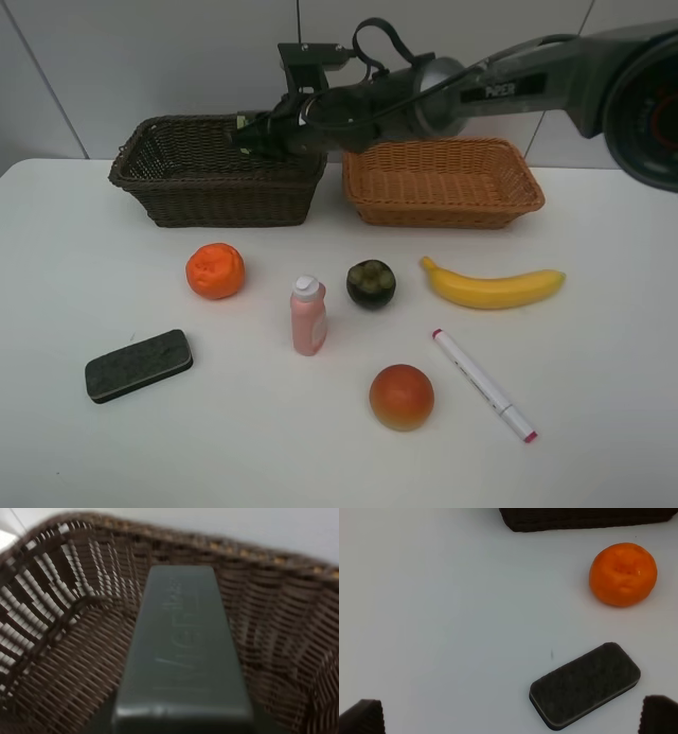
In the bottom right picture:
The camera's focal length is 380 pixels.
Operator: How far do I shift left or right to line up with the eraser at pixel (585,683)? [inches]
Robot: 3.3 in to the right, approximately.
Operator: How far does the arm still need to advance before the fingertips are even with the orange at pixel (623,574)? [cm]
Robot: Around 30.2 cm to go.
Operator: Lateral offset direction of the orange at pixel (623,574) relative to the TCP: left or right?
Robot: Confirmed: right.
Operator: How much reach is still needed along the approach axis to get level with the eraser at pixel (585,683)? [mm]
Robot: The eraser at pixel (585,683): 220 mm.
